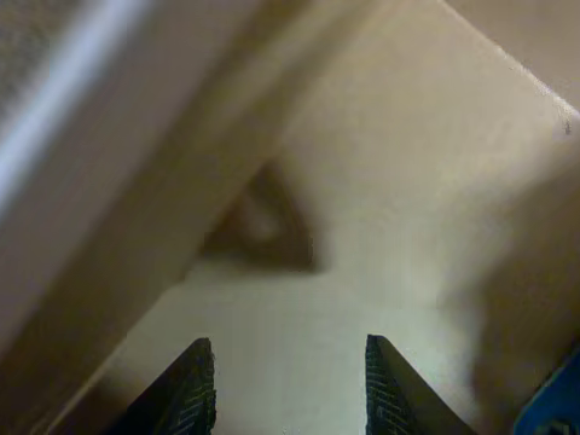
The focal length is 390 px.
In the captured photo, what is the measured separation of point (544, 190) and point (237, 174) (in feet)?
0.30

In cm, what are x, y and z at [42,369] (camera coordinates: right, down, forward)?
(-8.0, 4.9, 12.4)

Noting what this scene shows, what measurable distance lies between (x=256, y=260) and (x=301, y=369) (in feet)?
0.12

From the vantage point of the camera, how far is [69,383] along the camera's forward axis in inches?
4.89

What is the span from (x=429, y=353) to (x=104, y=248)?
10.4 centimetres

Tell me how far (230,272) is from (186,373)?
55 millimetres

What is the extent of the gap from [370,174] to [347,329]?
0.05 metres

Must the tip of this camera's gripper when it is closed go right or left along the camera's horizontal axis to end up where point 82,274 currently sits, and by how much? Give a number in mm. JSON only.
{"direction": "left", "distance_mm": 63}

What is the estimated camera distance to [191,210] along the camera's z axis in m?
0.13

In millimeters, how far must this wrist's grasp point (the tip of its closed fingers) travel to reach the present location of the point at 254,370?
34

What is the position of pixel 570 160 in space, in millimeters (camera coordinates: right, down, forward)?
(83, -17, 118)

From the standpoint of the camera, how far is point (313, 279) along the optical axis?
0.13 m

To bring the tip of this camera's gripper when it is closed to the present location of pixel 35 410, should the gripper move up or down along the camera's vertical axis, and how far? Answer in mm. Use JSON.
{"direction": "down", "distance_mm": 29}

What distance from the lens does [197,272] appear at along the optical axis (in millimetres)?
126

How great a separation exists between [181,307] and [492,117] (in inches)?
4.39

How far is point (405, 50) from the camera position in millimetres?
116

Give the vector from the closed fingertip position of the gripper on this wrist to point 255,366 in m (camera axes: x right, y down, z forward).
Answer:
(-0.008, 0.013, 0.030)

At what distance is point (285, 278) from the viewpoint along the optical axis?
12.8 centimetres

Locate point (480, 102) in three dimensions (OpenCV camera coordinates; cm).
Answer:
(5.6, -3.4, 11.7)

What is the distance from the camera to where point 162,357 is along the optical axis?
0.12 meters

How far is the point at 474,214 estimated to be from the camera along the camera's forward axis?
118 mm

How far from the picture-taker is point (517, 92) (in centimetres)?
11.7
